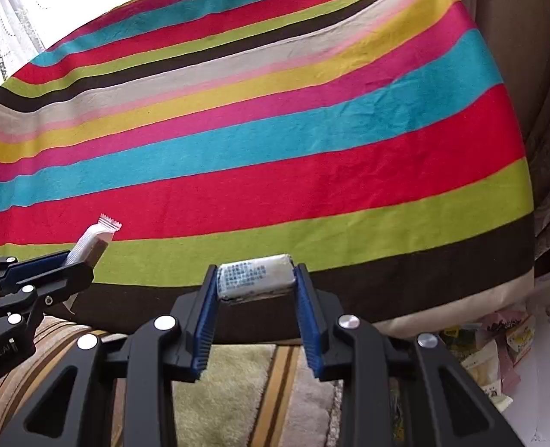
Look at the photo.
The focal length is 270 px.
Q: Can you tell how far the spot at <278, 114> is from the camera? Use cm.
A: 26.9 cm
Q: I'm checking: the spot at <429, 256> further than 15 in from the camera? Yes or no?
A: no
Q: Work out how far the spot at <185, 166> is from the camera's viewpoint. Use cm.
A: 25.5 cm
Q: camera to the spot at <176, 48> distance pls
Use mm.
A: 382 mm
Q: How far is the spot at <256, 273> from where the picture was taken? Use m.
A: 0.109 m
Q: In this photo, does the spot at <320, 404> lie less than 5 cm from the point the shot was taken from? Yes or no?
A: no
